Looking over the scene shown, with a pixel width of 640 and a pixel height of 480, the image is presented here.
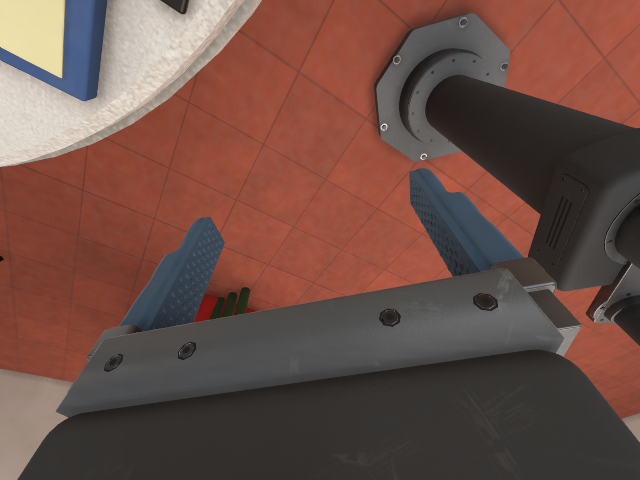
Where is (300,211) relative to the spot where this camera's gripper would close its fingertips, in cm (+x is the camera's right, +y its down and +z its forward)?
(-8.8, -12.1, 116.1)

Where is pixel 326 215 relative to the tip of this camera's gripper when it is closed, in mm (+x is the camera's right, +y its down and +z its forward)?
(38, -103, 1179)

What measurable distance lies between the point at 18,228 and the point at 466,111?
1971mm

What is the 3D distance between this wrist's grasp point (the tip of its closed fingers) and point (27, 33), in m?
0.330

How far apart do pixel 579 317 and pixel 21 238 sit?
342.4 cm

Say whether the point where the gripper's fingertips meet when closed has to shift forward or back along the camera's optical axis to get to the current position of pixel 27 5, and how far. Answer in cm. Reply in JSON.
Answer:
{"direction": "forward", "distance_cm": 8.5}

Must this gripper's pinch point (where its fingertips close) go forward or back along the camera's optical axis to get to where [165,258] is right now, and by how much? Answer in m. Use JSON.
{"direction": "back", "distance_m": 0.025}

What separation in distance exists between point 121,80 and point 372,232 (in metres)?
1.218

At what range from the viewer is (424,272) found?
1597mm

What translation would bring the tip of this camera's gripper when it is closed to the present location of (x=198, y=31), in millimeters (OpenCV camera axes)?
(-119, -197, 126)

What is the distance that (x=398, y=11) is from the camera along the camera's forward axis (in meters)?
0.866

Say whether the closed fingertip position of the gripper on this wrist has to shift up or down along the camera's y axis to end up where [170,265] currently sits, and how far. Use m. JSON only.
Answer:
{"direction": "down", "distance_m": 0.029}

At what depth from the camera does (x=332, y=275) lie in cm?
159.0

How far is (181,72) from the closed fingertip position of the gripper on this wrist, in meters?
0.305

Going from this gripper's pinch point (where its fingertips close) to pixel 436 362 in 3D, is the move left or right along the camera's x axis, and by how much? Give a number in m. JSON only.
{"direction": "right", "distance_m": 0.029}

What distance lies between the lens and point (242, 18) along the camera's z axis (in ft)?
1.019

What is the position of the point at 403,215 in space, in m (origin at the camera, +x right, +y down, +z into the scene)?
(0.414, -0.121, 1.346)

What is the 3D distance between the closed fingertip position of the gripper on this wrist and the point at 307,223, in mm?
1208

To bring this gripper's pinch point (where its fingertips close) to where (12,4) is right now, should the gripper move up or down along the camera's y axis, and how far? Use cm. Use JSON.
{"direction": "up", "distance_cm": 18.9}

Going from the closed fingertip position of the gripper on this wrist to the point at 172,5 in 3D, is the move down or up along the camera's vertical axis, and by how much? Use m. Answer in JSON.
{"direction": "up", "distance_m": 0.202}
